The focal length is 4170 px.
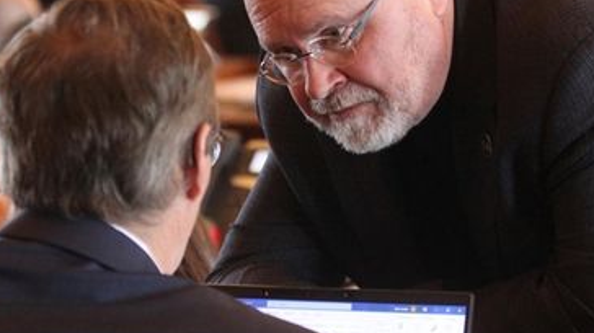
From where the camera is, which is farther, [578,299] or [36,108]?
[578,299]

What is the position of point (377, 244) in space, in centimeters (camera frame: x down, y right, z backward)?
(9, 10, -502)

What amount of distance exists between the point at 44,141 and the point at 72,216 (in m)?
0.08

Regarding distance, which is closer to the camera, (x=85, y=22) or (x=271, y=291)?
(x=85, y=22)

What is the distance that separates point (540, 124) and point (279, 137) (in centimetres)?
57

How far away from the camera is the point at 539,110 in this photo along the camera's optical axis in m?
4.56

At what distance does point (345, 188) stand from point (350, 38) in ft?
1.60

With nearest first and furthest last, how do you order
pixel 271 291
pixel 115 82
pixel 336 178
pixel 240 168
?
pixel 115 82
pixel 271 291
pixel 336 178
pixel 240 168

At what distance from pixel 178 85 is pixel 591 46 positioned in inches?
48.9

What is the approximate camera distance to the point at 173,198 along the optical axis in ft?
11.3

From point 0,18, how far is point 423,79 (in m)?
5.96

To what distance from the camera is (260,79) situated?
5.06 m

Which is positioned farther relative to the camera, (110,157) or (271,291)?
(271,291)

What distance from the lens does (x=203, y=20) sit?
10.6m

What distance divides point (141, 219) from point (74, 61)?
175mm

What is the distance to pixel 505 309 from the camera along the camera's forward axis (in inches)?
179

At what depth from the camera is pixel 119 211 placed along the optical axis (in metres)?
3.40

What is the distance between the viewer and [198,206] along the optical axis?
3592 mm

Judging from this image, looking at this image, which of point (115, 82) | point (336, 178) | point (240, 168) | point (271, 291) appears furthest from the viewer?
point (240, 168)

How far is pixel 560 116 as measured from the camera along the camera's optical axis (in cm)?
452

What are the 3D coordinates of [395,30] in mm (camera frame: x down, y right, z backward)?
(-149, 108, -4577)

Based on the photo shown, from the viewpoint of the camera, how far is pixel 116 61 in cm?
332

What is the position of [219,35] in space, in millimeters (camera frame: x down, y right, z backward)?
(-427, -252, -13557)
